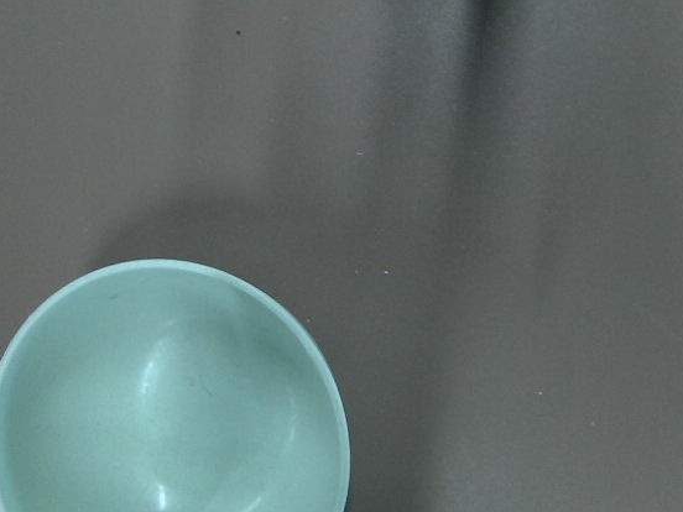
what depth is pixel (274, 149) at
Measure in cm.
27.7cm.

Distance of pixel (37, 15) from the lens in cm?
28.7cm.

Let me know the depth of pixel (384, 286). Measure in cm.
27.1cm.

How far are pixel (171, 158) and pixel (384, 286) from each other in cm?
12.2cm.

Give me the range from the camera to pixel (488, 406). Measure in cm.
26.6cm.

How far is pixel (547, 437) from where the picture was taken in cm?
26.3cm.

What is the distance between the camera and pixel (171, 158) in cm?
28.2cm.

Looking at this photo, what's the depth of pixel (630, 94) in cm?
25.9cm.

